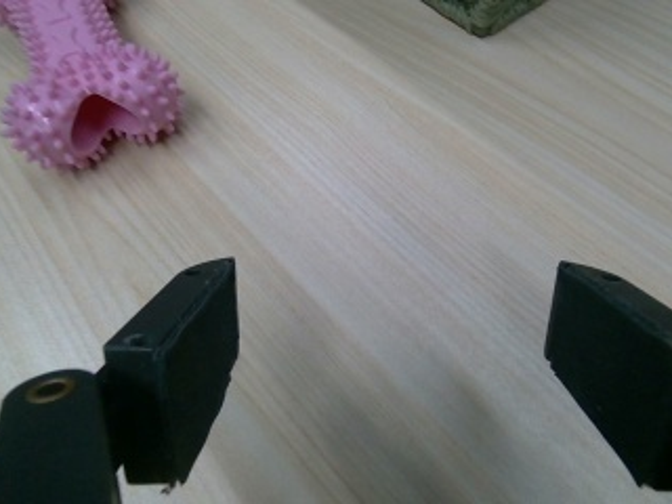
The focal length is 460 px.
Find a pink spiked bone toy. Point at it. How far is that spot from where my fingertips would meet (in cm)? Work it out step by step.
Where the fingertips would meet: pixel (383, 286), depth ≈ 11.2 cm
Pink spiked bone toy: pixel (99, 89), depth ≈ 14.9 cm
Ahead = object depth - fingertip depth = 14.9 - 11.2 = 3.7 cm
Right of the fingertips ≈ -9.0 cm
Down from the fingertips ≈ -6.2 cm
Distance = √(ahead² + right² + down²) = √(3.7² + (-9.0)² + (-6.2)²) = 11.5 cm
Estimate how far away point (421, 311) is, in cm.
13.9
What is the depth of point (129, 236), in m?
0.153
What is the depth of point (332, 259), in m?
0.148
